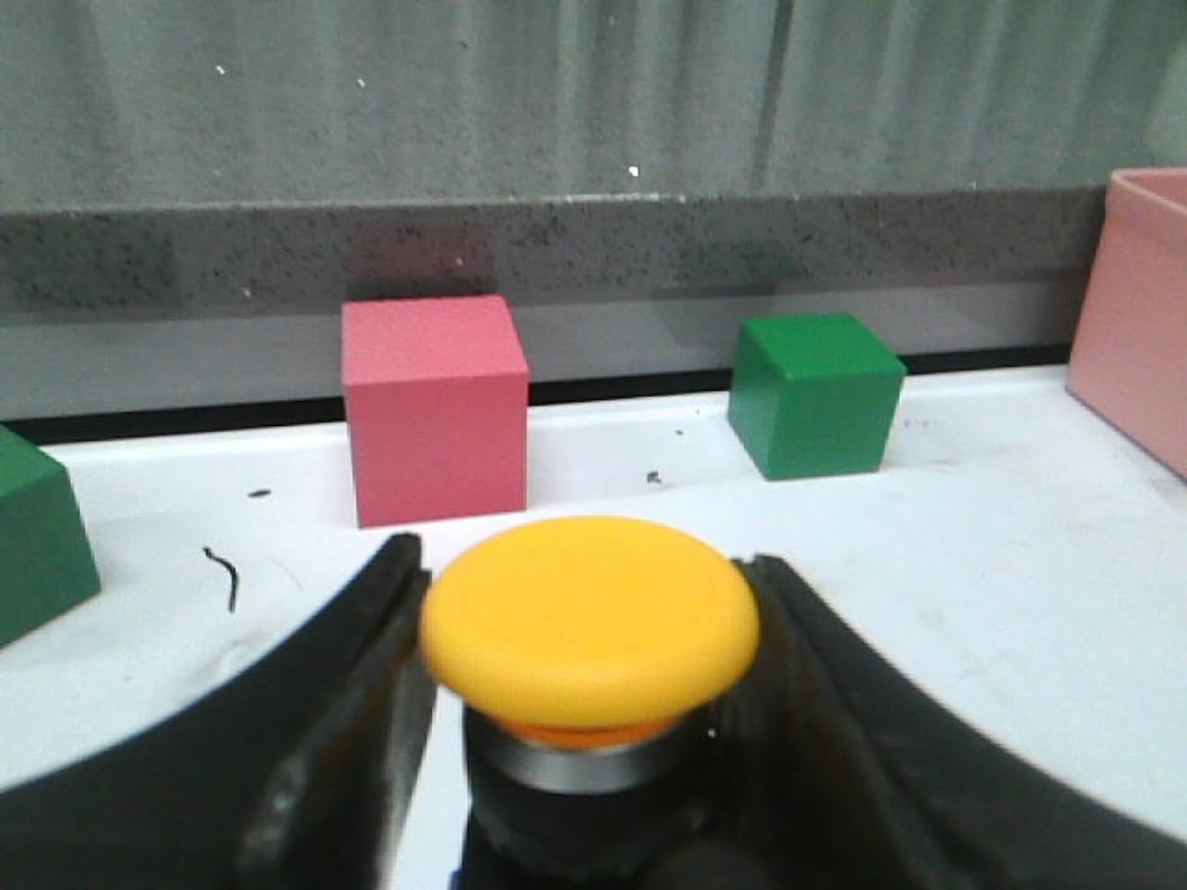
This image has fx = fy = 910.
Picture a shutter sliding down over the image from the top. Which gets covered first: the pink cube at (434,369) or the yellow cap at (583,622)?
the pink cube

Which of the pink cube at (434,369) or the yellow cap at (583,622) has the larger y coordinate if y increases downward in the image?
the yellow cap

